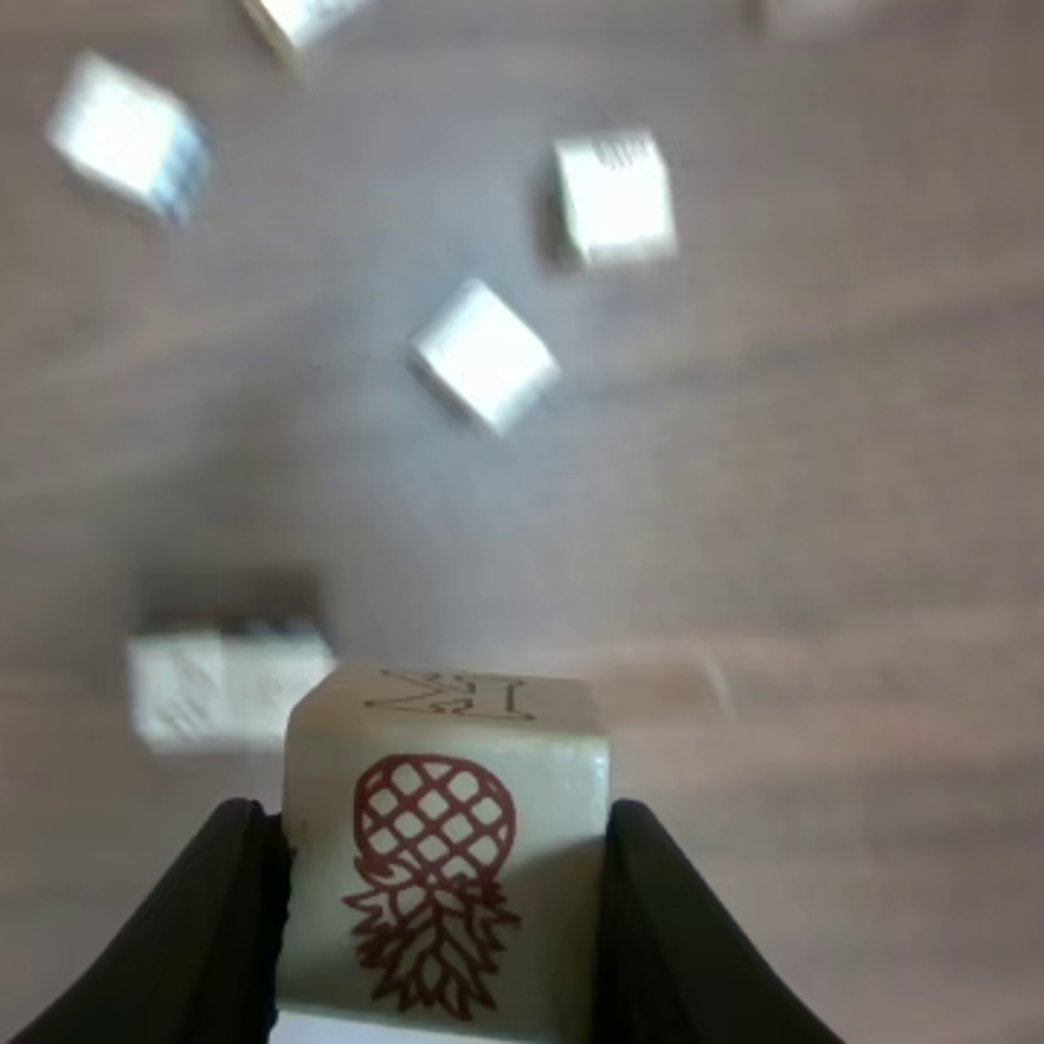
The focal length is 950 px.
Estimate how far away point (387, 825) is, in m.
0.089
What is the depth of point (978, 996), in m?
0.358
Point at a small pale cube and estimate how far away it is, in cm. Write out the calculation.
Position in the image: (485, 361)
Edges: (448, 395), (521, 322)
Size in pixels = √((521 - 448)² + (395 - 322)²) = 103 px
Real size ≈ 3.2 cm
Distance from the camera = focal length × real size / size in pixels = 950 × 3.2 / 103 = 29.5 cm
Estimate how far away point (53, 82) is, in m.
0.298
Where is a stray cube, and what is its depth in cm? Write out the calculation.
Position in the image: (126, 129)
Edges: (108, 185), (160, 88)
Size in pixels = √((160 - 108)² + (185 - 88)²) = 110 px
Real size ≈ 3.2 cm
Distance from the camera = focal length × real size / size in pixels = 950 × 3.2 / 110 = 27.6 cm
